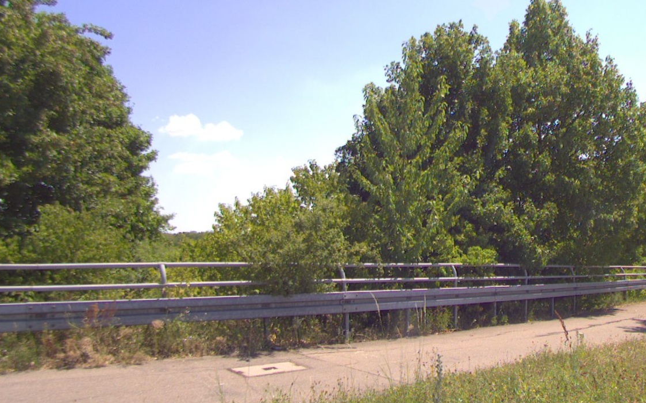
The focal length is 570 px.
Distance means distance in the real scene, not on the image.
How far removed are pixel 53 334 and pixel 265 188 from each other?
12.9 ft

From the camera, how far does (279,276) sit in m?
7.92

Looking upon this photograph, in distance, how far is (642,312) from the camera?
13.2 m

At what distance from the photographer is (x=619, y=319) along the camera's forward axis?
1151cm

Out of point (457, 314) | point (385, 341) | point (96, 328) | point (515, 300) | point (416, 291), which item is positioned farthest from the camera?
point (515, 300)

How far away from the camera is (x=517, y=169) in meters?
13.3

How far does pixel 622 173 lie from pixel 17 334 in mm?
14105

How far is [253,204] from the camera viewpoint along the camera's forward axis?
32.2 feet

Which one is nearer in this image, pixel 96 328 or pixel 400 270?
pixel 96 328

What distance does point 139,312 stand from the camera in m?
7.28

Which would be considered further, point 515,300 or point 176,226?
point 176,226

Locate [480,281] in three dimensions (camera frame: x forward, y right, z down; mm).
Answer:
(11211, 3197, 1549)

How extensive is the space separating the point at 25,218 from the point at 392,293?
5.79 meters

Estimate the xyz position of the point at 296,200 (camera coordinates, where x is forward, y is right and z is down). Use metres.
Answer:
(10.02, -0.44, -0.01)

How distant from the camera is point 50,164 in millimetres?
9001

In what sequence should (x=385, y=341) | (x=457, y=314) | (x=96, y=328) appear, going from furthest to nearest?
(x=457, y=314), (x=385, y=341), (x=96, y=328)

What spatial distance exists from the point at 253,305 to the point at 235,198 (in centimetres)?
287

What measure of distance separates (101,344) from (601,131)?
1284 cm

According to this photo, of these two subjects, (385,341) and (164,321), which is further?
(385,341)

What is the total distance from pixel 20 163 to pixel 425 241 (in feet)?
21.3

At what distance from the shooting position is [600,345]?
23.5 ft

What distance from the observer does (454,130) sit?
12802 mm

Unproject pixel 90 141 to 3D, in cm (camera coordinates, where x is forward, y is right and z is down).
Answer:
(1046, -390, -96)
